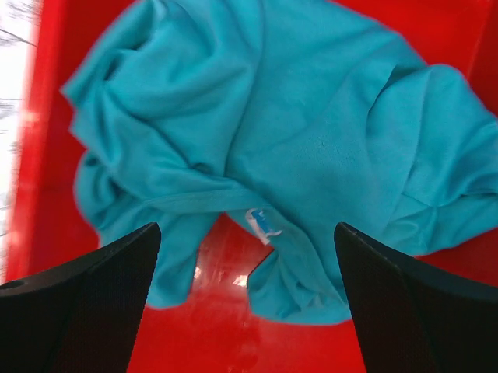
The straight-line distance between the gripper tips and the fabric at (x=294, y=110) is 95 millimetres.
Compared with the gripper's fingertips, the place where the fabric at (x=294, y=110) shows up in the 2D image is higher.
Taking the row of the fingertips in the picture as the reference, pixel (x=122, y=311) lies below it.
